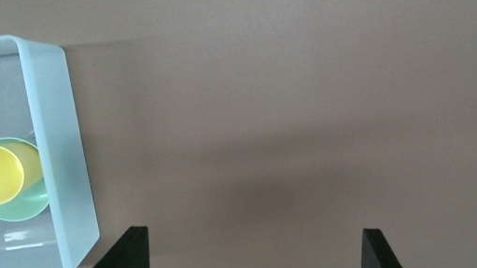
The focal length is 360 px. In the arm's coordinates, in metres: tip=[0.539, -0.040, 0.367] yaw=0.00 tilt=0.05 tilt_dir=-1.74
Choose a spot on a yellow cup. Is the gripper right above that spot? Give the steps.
Yellow cup: pixel (8, 161)
Spot straight below the gripper: (275, 104)
Gap right in the image: about -0.340 m
Gap up in the image: about -0.053 m
Image right, in the arm's axes = (cos(yaw), sin(yaw)) = (cos(0.00), sin(0.00)) = (1.000, 0.000)
Image up, in the arm's axes = (-sin(yaw), cos(yaw)) = (0.000, 1.000)
Move = gap right * image right + gap up * image up = -0.340 * (1.000, 0.000) + (-0.053) * (0.000, 1.000) = (-0.340, -0.053) m
New position = tip + move = (0.539, -0.040) + (-0.340, -0.053) = (0.199, -0.093) m
Length of the move = sqrt((-0.340)^2 + (-0.053)^2) = 0.344 m
Lined up (within 0.02 m)? 0.344 >= 0.02, so no
